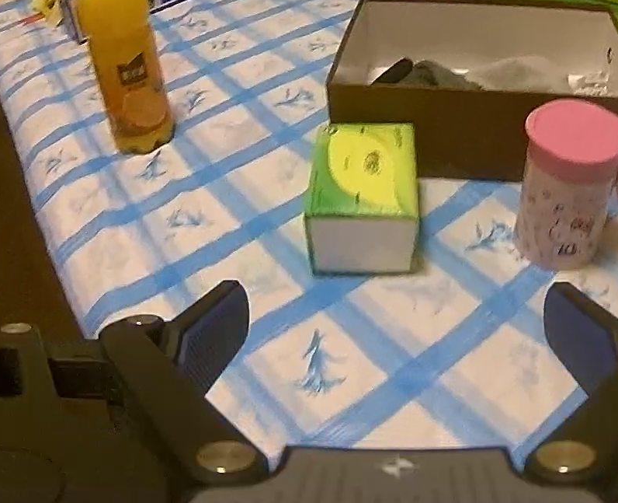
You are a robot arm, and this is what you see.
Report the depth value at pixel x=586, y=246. 0.492 m
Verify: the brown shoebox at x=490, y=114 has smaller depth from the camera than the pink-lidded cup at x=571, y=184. no
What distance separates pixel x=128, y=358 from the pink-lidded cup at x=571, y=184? 0.432 m
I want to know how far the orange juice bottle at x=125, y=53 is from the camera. 0.633 m
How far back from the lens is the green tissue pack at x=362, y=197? 0.498 m
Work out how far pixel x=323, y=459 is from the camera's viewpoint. 0.066 m
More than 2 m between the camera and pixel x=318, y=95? no
